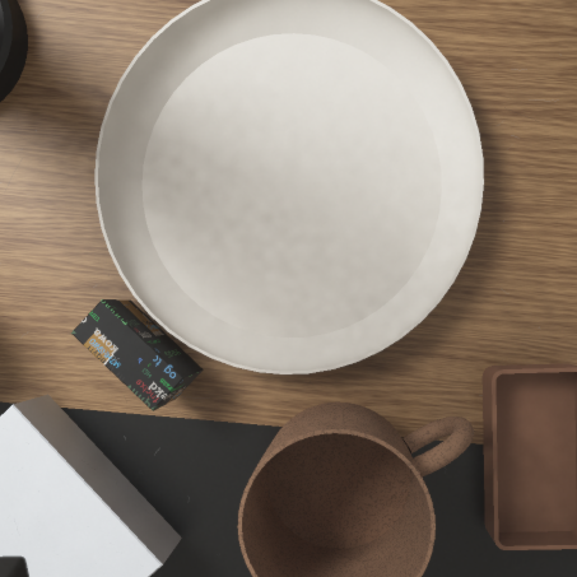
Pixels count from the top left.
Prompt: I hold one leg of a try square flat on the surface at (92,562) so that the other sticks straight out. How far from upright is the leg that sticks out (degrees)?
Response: 0

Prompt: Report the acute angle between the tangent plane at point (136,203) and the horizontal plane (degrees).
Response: 33

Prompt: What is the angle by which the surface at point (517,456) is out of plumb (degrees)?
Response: 90

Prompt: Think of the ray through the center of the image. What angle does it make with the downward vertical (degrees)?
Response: 6

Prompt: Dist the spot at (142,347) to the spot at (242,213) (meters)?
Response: 0.097

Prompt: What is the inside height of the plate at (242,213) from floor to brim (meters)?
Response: 0.021

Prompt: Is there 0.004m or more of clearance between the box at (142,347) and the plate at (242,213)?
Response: yep

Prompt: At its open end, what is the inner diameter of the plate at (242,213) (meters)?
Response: 0.209

